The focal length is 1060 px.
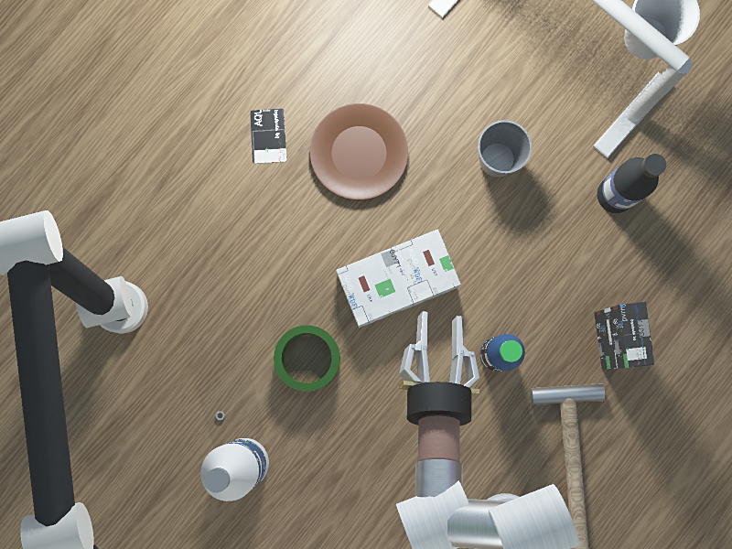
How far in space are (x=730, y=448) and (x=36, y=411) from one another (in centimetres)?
103.6

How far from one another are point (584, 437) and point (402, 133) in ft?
1.814

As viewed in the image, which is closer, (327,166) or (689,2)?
(689,2)

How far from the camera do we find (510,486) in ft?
5.331

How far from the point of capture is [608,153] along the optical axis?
1666 millimetres

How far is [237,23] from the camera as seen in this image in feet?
5.581

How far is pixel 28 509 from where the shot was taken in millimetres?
1622

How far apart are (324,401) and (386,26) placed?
608mm

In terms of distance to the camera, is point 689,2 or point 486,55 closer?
point 689,2

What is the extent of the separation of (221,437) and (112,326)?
24.0 centimetres

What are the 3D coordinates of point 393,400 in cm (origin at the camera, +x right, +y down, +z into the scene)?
(4.3, 19.5, 163.9)

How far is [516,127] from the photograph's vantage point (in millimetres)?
1597

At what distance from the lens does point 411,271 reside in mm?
1599

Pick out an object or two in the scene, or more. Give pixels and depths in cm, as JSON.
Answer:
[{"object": "hammer", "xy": [572, 443], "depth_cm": 160.6}, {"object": "bottle", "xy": [234, 468], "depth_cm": 139.7}]

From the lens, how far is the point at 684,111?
5.529 ft

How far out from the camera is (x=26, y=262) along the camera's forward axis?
1195 millimetres

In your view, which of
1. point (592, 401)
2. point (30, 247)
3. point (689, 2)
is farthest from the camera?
point (592, 401)

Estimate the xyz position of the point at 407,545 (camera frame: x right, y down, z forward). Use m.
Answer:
(0.064, 0.415, 1.616)
